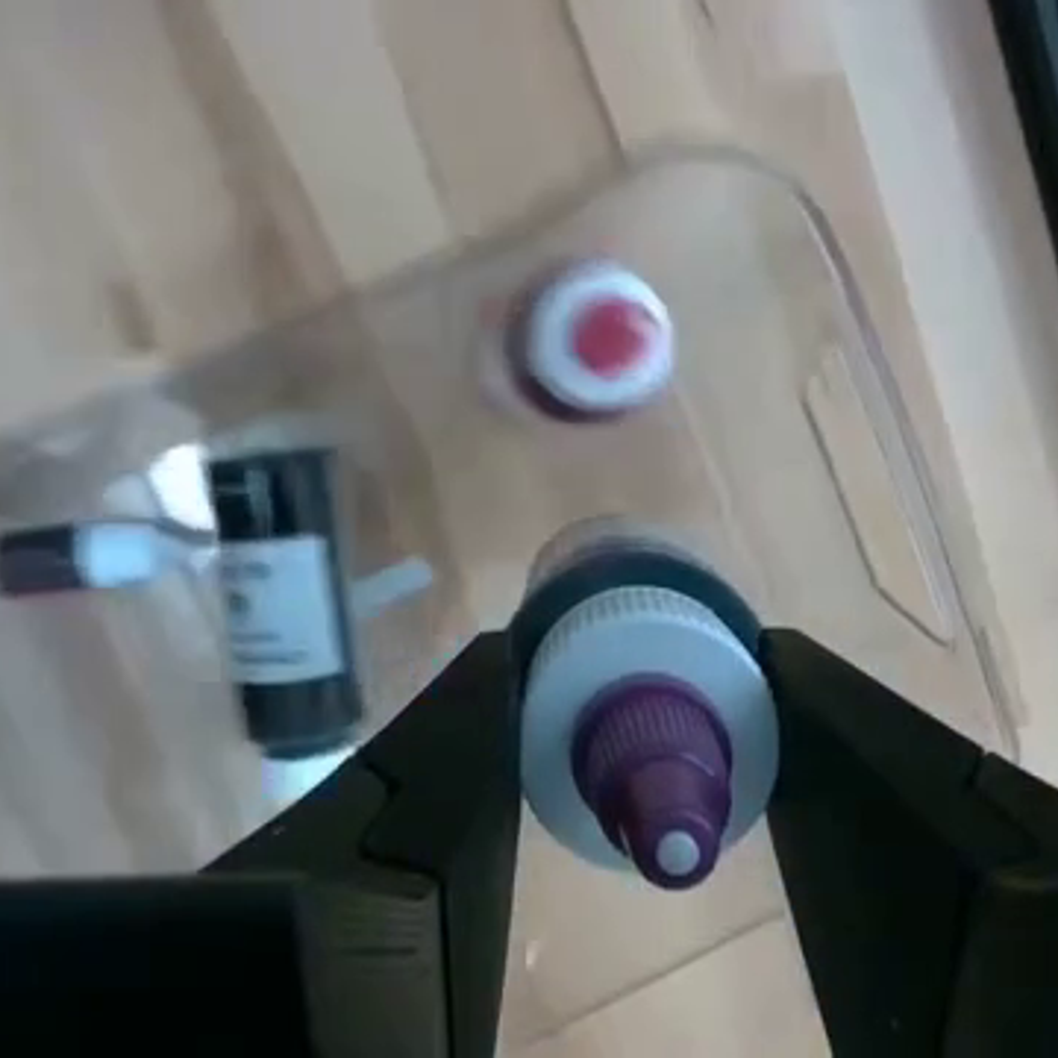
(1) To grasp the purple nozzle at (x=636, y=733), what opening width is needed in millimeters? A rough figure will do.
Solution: Approximately 14 mm.
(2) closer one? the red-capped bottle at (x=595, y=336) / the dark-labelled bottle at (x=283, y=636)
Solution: It looks like the red-capped bottle is nearer.
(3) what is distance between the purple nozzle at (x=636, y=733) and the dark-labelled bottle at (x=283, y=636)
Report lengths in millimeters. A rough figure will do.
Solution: I get 178 mm.
